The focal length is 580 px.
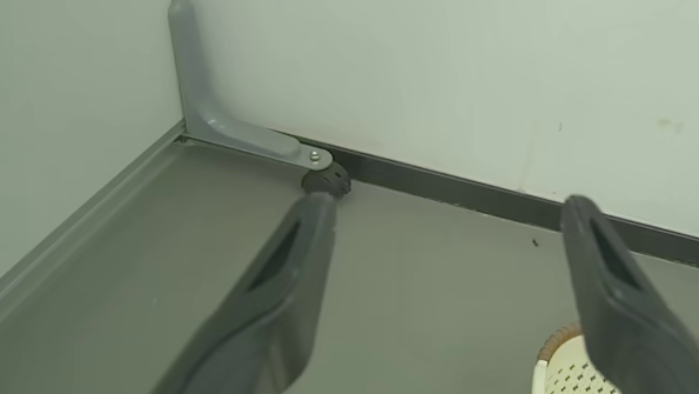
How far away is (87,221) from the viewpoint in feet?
2.398

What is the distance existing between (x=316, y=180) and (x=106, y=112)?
0.888 feet

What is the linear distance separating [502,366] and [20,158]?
54.6 centimetres

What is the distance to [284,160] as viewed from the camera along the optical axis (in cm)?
82.8

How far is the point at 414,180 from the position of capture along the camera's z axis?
845 millimetres

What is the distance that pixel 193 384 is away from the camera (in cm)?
7.4

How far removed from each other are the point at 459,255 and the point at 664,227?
297 millimetres

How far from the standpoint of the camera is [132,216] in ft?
2.637

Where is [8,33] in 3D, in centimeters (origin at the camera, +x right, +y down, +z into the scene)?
(-29.9, -14.6, 55.5)

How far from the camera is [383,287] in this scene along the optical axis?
72.2 cm

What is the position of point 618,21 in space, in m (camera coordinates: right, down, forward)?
(0.310, -0.202, 0.611)

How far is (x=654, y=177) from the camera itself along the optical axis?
0.706m

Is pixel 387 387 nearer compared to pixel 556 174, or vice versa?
pixel 387 387

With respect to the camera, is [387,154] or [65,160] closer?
[65,160]

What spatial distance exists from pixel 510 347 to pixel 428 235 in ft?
0.666

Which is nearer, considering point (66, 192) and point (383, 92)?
point (66, 192)

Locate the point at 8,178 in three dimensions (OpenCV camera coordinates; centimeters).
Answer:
(-32.2, -1.8, 60.0)

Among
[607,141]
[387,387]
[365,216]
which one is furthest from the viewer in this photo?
[365,216]

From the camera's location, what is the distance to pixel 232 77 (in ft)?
2.821

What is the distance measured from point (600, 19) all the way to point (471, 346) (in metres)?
0.411

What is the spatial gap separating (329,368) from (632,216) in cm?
46.5

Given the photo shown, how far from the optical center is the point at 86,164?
0.700 m

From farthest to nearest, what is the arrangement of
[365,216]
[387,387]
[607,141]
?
[365,216] → [607,141] → [387,387]
